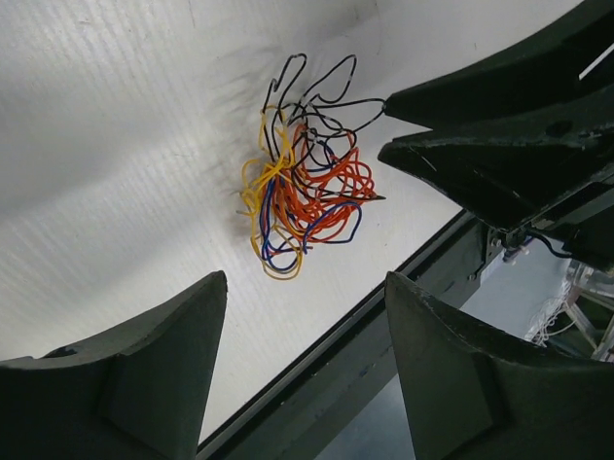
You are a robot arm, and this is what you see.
Looking at this photo, what's the depth of the point at (181, 78)?
A: 0.338m
B: 0.181m
Answer: B
Tell me how far it is between the point at (150, 60) and the point at (83, 316).
A: 0.035m
B: 0.069m
C: 0.256m
D: 0.132m
Answer: D
I want to know how far the point at (154, 138) is from the camera.
A: 0.184m
B: 0.388m
Answer: A
Where along the depth axis is the point at (150, 60), counting from the camera?
A: 0.103m
B: 0.278m
C: 0.456m
D: 0.169m
Answer: D
